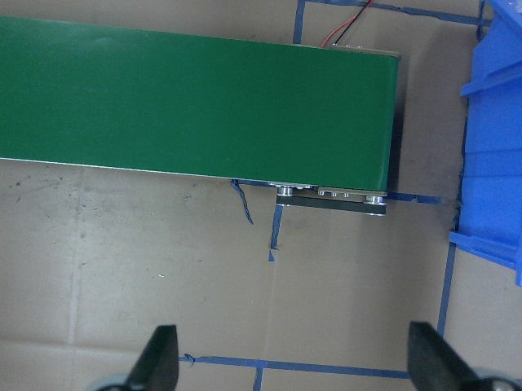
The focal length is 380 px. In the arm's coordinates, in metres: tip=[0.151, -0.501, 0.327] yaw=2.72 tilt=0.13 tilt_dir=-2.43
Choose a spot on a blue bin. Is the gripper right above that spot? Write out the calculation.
Blue bin: at (490, 227)
Where the gripper would land: (258, 242)
Offset right in the image ≈ 0.261 m
Offset up in the image ≈ 0.019 m
Image right, in the arm's axes = (cos(yaw), sin(yaw)) = (cos(2.72), sin(2.72)) = (-0.912, 0.409)
Image up, in the arm's axes = (-sin(yaw), cos(yaw)) = (-0.409, -0.912)
Move = offset right × image right + offset up × image up = 0.261 × (-0.912, 0.409) + 0.019 × (-0.409, -0.912) = (-0.246, 0.089) m
Goal = tip + move = (0.151, -0.501) + (-0.246, 0.089) = (-0.095, -0.412) m
Distance to move = √((-0.246)² + 0.089²) = 0.262 m
Lined up (within 0.02 m)? 0.262 ≥ 0.02, so no
